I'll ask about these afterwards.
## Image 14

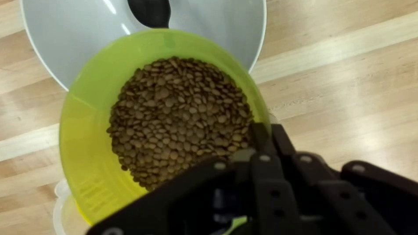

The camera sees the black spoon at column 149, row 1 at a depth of 27.6 centimetres.
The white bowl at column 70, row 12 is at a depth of 26.2 centimetres.
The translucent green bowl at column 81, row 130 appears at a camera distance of 19.9 centimetres.
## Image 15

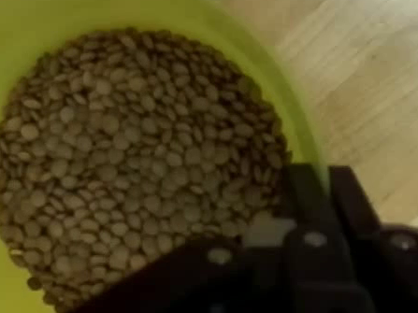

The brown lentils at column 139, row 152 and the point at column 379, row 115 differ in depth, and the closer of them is the brown lentils at column 139, row 152.
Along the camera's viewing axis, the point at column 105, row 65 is 20.7 centimetres out.
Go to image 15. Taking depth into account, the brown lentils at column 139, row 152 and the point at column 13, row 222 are 4.6 centimetres apart.
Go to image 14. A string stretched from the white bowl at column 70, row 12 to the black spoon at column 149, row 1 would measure 6.4 centimetres.
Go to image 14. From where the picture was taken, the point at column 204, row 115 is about 20.0 centimetres away.
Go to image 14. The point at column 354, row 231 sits 8.2 centimetres from the camera.
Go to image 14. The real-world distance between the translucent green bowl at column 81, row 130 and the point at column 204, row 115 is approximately 7.6 centimetres.
